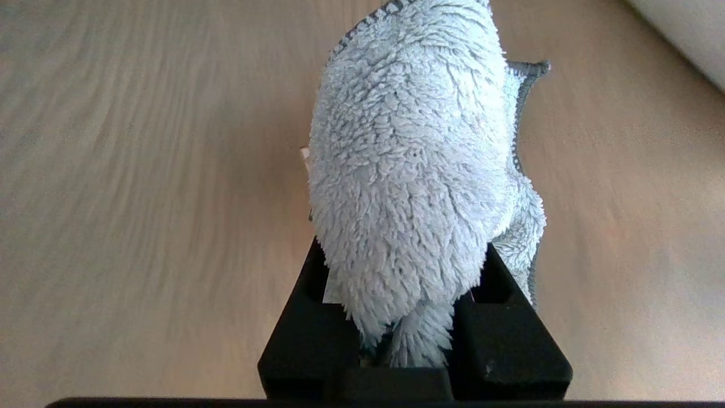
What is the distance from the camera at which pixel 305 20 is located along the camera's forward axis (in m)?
0.21

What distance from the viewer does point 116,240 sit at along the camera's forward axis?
0.677 feet

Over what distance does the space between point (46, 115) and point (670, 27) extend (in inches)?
17.08

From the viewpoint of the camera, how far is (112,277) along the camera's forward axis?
0.21 metres

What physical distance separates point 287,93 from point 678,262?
457 mm

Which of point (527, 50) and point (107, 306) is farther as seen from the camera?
point (527, 50)

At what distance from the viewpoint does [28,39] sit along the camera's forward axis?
0.17 meters

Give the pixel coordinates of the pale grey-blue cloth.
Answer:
[408,170]

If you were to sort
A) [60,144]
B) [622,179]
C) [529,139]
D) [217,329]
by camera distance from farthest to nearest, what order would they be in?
[622,179], [529,139], [217,329], [60,144]

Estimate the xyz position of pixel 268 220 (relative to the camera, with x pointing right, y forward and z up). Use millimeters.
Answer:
(-58, 234, -6)

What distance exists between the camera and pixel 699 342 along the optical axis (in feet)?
1.51

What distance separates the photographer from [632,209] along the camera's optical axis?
355mm

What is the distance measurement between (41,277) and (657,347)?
585 mm

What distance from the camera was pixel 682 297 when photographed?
427 millimetres

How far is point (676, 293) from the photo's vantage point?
421 millimetres

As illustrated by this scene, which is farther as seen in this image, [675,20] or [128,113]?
[675,20]

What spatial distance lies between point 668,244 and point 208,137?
0.46 m

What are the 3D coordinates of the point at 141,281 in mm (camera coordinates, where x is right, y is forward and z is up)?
(-128, 216, -42)
